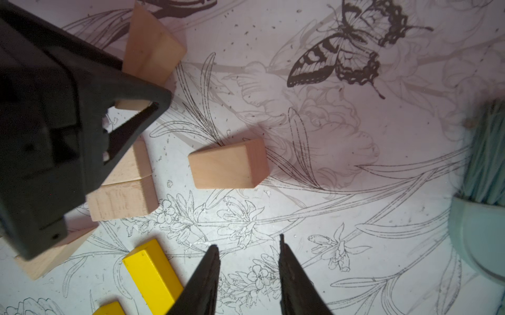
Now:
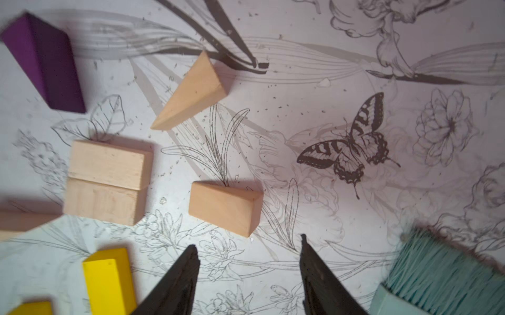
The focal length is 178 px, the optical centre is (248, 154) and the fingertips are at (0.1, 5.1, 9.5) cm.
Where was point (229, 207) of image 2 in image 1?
[226, 163]
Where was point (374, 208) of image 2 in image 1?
[411, 101]
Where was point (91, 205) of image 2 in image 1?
[109, 206]
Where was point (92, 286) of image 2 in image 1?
[137, 279]
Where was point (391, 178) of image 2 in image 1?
[423, 51]
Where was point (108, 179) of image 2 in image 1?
[113, 178]
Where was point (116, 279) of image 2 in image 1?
[154, 269]
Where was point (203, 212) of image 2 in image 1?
[207, 180]
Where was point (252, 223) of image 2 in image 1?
[254, 170]
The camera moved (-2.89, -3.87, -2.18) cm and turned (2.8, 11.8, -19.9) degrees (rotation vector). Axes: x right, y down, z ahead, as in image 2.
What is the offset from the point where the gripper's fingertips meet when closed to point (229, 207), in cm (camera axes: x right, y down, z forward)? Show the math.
Same point in image 1: (226, 163)
Lens distortion: small
With the camera's turn undone = (226, 163) rotated by (-2.8, -11.8, 19.9) degrees = (184, 157)
Shift in y = 157 - 207 = -50 px
Pixels from centre = 157 - 154 = 3 px
Depth = (focal length * move down - pixels from centre * move ahead) / shift = (178 * (-3.87) - 3 * (-2.18)) / (-50) = (-688.86 - (-6.54)) / (-50) = -682.32 / (-50) = 13.6 cm
Right of the camera ~ -1.5 cm
Down from the camera ~ 3.8 cm
Offset = (right, down, depth) - fingertips = (-1.5, 3.8, 13.6) - (0.1, 5.1, 9.5) = (-1.6, -1.3, 4.1) cm
Between the fingers? no
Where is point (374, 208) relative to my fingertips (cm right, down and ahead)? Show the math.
Same point in image 1: (411, 101)
Lens distortion: small, but non-square pixels can throw off triangulation
Depth by eye ~ 16.5 cm
Right of the camera ~ 11.7 cm
Down from the camera ~ 4.7 cm
Offset = (right, down, depth) - fingertips = (11.7, 4.7, 16.5) - (0.1, 5.1, 9.5) = (11.6, -0.4, 7.0) cm
Between the fingers? no
